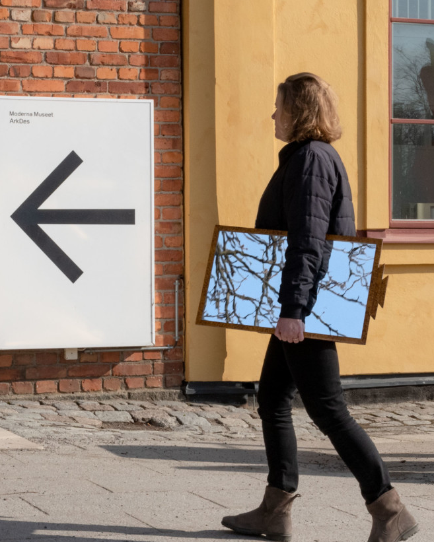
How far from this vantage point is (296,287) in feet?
20.7

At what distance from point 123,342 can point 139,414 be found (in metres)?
0.64

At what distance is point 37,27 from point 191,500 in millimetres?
5575

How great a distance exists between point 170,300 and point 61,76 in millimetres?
1920

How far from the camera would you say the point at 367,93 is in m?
13.5

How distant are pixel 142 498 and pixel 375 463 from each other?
71.4 inches

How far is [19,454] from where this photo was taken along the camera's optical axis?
31.1ft

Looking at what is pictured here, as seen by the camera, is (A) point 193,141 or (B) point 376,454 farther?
(A) point 193,141

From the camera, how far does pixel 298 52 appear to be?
13.3 metres

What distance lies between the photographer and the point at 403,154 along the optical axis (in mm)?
14063

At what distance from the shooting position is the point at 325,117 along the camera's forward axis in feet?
21.8

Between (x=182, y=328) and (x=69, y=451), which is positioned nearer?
(x=69, y=451)

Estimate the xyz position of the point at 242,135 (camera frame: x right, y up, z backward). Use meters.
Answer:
(0.19, 1.04, -12.90)

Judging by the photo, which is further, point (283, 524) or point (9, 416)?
point (9, 416)

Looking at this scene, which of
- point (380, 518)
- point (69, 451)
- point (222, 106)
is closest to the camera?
point (380, 518)

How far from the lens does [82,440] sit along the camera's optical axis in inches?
412

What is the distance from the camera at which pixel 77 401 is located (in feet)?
41.0

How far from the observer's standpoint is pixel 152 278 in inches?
493

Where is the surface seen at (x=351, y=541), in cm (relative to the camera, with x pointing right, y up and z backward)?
(55, -110, -684)

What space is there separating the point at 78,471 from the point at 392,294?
17.4ft

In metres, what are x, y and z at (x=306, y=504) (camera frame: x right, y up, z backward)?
(0.42, -1.10, -7.91)

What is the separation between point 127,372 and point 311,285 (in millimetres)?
6546

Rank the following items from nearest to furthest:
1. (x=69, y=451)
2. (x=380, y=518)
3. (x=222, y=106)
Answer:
(x=380, y=518), (x=69, y=451), (x=222, y=106)
